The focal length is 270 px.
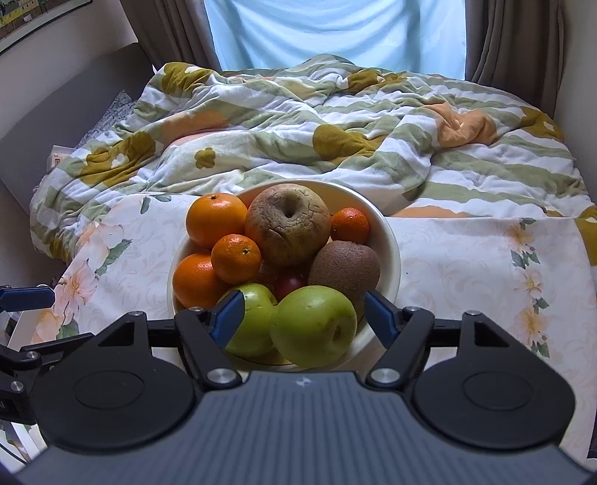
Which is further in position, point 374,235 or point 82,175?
point 82,175

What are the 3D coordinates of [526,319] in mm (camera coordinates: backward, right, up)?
(-169, 190, -76)

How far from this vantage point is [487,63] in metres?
0.799

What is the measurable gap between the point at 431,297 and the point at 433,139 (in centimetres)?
50.0

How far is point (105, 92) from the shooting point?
101.2 centimetres

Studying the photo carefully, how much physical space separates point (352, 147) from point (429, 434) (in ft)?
1.973

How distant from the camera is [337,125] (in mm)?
737

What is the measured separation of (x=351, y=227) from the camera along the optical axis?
0.224m

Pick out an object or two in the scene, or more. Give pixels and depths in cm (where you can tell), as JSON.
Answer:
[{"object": "round cream ceramic bowl", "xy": [388, 238], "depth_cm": 21.0}, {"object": "brown fuzzy kiwi", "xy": [344, 265], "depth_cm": 19.1}, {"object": "small red fruit", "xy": [290, 284]}, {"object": "wrinkled brownish apple", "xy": [288, 223], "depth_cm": 20.4}, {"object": "large green apple", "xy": [313, 325], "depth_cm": 13.9}]

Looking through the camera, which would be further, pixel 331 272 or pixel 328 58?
pixel 328 58

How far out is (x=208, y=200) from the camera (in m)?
0.228

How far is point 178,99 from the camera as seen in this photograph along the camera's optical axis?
0.888 meters

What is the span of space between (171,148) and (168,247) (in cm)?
58.2

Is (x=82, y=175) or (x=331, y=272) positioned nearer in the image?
(x=331, y=272)

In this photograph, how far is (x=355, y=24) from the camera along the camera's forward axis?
1.016 metres

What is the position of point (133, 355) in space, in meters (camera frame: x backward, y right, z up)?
(-0.057, -0.044, -0.033)

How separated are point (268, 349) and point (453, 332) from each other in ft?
0.423

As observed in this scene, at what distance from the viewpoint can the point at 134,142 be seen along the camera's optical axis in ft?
2.680
